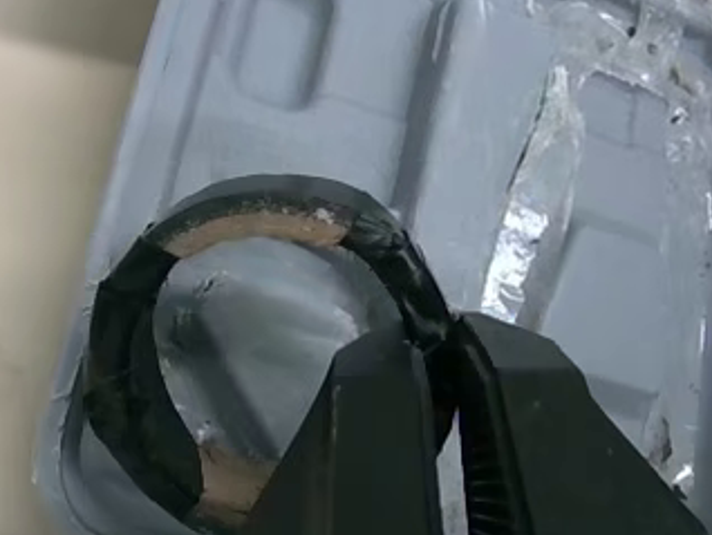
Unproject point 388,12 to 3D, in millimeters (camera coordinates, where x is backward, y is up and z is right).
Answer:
(-146, 42, 5)

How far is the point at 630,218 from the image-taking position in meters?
0.158

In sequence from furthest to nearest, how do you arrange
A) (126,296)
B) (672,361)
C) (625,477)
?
(672,361) > (126,296) > (625,477)

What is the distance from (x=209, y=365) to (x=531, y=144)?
0.069 meters

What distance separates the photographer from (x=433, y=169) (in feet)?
0.453

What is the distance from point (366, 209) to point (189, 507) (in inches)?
1.70

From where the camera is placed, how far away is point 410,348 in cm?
8.9

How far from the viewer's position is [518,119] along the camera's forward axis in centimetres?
14.3

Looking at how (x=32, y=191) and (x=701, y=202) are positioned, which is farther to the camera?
(x=701, y=202)

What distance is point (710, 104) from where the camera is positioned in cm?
16.7

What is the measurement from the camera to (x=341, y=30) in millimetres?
143

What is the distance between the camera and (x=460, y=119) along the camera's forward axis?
0.140 m

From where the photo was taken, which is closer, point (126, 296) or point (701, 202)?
point (126, 296)

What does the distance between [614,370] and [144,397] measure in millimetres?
86

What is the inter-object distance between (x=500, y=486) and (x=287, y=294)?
67mm

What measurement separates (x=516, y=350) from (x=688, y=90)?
4.01 inches

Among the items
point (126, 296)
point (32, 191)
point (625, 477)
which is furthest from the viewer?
point (32, 191)

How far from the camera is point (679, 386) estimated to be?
0.515 feet

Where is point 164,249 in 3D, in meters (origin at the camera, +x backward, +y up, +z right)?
(-0.096, 0.002, -0.021)

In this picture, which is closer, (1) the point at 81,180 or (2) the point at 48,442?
(2) the point at 48,442

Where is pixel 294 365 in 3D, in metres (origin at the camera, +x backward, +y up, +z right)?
(-0.132, -0.015, -0.010)

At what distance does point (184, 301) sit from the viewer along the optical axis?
12.8 centimetres

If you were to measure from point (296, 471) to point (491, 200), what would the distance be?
0.261 feet
